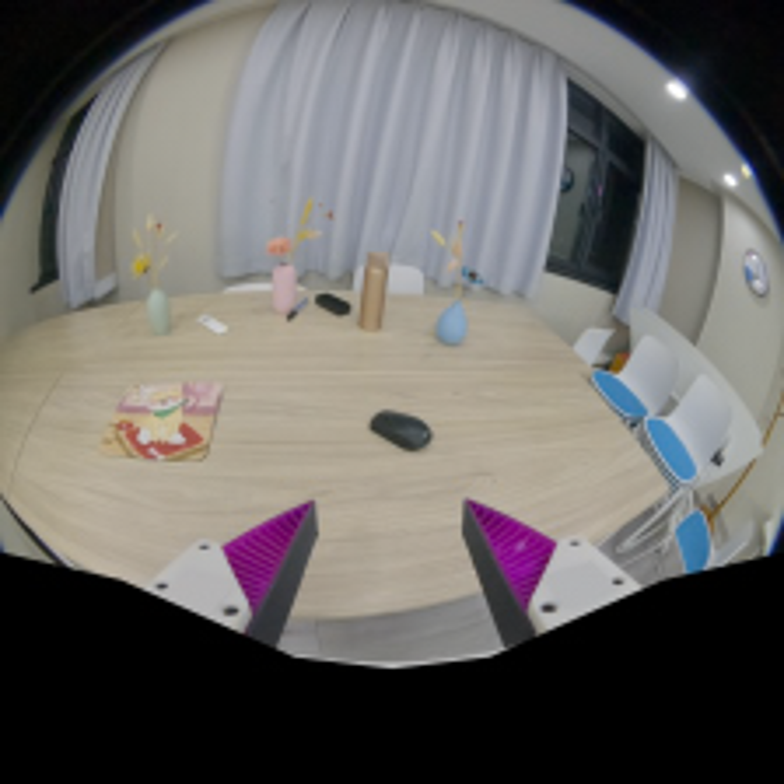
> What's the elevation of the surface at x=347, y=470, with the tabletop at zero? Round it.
Measured up from the tabletop, the surface at x=347, y=470 is at 0 cm.
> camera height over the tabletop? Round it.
The lens's height over the tabletop is 38 cm.
